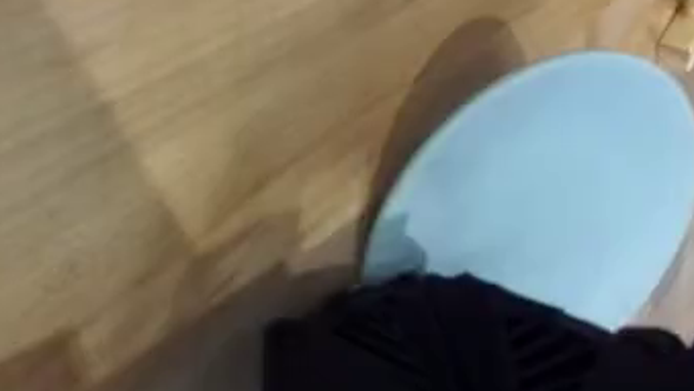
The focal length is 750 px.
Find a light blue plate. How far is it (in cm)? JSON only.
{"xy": [543, 195], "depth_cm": 18.0}
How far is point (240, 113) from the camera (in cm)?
14.4
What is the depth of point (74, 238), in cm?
12.2
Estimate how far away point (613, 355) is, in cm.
12.4
